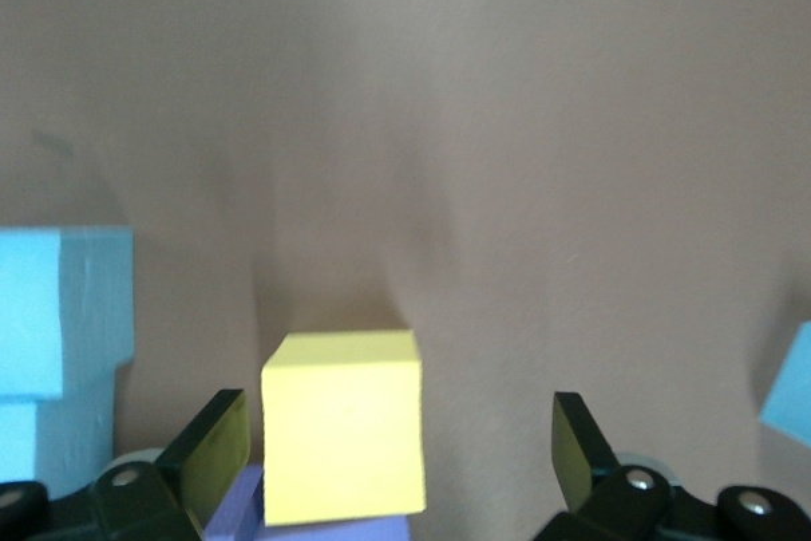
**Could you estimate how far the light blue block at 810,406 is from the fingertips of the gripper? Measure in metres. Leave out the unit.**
0.222

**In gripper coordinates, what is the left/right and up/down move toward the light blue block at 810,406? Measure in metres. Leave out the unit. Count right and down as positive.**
0.199, 0.037

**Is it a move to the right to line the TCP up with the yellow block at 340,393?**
no

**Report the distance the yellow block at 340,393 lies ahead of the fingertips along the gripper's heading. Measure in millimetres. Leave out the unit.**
32

